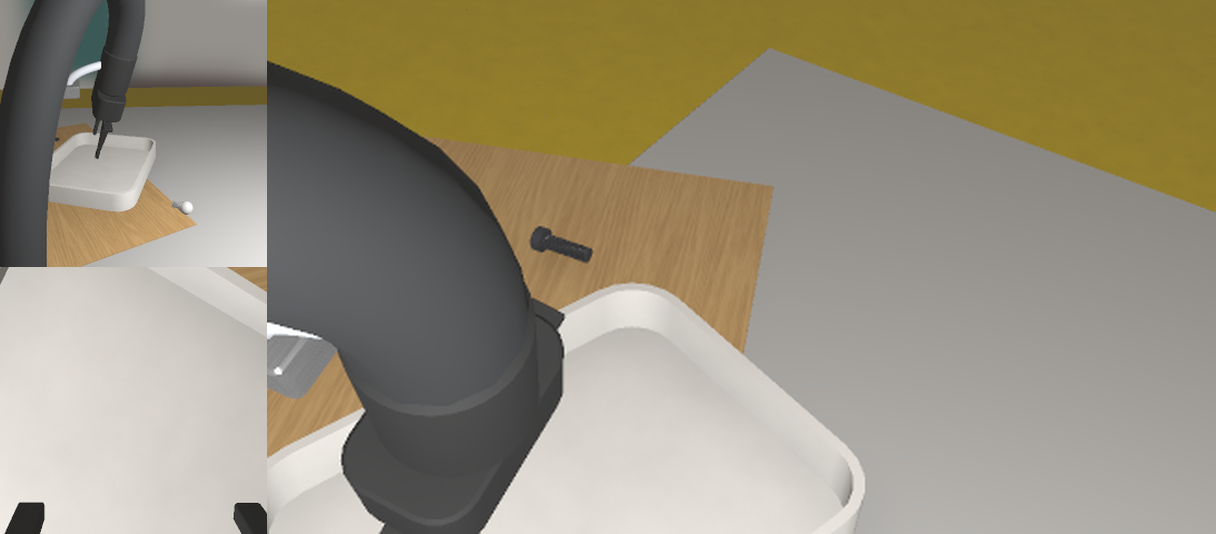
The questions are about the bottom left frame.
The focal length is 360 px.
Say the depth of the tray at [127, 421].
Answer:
8.8 in
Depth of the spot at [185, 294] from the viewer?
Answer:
9.3 in
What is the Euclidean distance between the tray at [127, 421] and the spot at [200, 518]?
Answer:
3.3 in
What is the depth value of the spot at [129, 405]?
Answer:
8.8 in
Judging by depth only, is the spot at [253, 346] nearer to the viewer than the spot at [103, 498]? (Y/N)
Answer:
N
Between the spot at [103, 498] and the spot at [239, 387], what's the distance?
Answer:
4.6 in
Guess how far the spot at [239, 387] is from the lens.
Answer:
10.0 in
